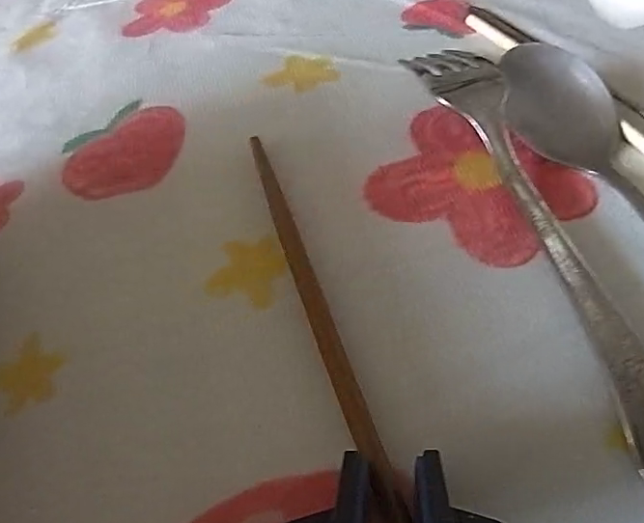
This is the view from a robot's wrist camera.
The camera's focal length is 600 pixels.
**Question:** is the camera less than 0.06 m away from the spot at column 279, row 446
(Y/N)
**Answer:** N

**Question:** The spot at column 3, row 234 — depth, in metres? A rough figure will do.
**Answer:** 0.19 m

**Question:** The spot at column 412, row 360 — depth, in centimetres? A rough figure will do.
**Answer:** 14 cm

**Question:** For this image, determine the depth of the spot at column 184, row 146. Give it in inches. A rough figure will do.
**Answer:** 8 in

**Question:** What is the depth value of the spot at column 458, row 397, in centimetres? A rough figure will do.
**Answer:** 14 cm

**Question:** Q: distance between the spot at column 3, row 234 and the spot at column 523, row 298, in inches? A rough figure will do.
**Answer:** 7 in

